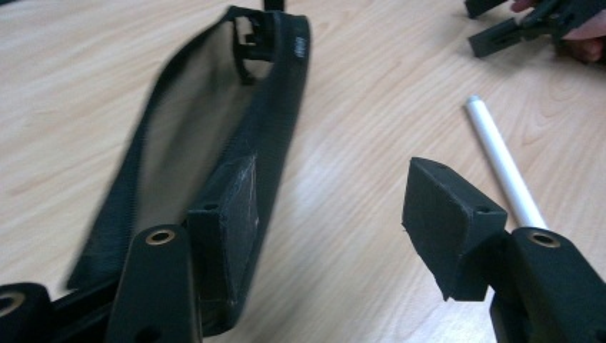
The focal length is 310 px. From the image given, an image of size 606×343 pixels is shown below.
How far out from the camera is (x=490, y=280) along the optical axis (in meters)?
0.075

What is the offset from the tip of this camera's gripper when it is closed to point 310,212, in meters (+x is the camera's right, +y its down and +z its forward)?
(-0.005, 0.018, 0.084)

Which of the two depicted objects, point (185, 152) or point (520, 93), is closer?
point (185, 152)

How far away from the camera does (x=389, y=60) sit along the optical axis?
300 mm

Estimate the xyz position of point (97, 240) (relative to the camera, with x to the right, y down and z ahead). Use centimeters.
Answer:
(-7.5, 2.5, 11.3)

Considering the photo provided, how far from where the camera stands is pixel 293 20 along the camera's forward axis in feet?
0.692

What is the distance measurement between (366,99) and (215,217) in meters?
0.219

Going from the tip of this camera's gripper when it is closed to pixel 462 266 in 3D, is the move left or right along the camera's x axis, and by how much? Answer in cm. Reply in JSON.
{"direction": "right", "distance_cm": 3.0}

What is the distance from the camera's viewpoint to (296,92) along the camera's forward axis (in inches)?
6.92

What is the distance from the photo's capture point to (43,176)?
0.665 ft

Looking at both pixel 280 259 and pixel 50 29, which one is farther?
pixel 50 29

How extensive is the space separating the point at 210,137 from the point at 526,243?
20.0 cm

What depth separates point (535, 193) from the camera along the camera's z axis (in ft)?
0.707

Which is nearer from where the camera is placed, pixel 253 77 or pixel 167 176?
pixel 167 176

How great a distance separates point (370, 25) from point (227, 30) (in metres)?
0.184

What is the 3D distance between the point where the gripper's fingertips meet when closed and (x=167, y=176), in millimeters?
83

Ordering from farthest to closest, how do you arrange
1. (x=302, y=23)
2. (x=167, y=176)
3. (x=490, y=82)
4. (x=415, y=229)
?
(x=490, y=82)
(x=302, y=23)
(x=167, y=176)
(x=415, y=229)

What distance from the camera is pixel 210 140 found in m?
0.224

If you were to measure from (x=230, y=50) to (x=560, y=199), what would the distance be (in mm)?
262

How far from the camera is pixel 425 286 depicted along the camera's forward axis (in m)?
0.174

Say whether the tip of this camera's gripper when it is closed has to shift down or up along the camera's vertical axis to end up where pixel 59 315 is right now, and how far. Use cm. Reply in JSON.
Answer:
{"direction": "down", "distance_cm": 2.1}

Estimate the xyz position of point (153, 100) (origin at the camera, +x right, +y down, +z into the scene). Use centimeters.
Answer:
(-7.1, -3.4, 14.7)

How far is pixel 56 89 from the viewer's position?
25.2 centimetres

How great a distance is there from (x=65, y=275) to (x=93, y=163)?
7.7cm

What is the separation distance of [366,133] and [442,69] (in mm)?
122

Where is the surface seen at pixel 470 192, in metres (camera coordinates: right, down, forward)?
(0.044, 0.005, 0.081)

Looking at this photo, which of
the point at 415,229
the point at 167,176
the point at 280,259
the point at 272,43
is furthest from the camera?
the point at 272,43
